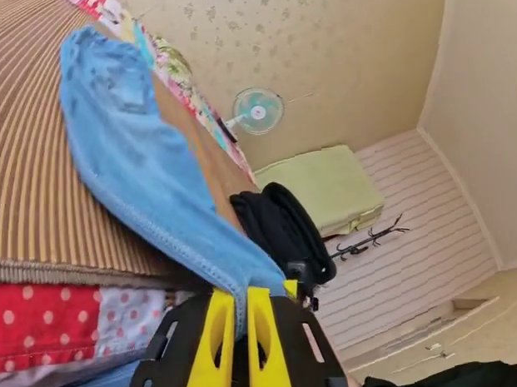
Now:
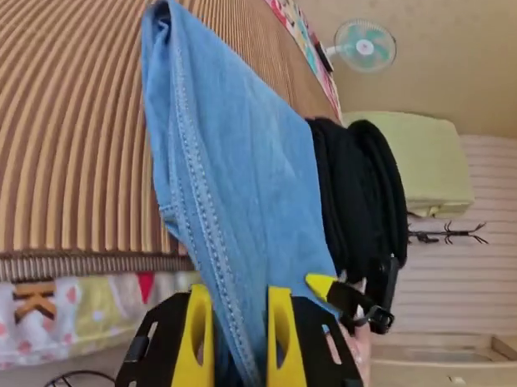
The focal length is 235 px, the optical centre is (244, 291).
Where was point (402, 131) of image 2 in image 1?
[305, 170]
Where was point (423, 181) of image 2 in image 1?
[336, 204]
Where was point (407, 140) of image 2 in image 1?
[312, 176]
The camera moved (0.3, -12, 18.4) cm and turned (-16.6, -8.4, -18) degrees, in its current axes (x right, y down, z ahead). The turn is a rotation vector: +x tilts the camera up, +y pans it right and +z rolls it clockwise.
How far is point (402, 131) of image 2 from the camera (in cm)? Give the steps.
Match in image 1: (305, 170)
Lens distortion: too large to triangulate
Depth ~ 149.7 cm
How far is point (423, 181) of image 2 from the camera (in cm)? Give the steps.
Match in image 1: (336, 204)
Lens distortion: too large to triangulate
Depth ~ 152.3 cm
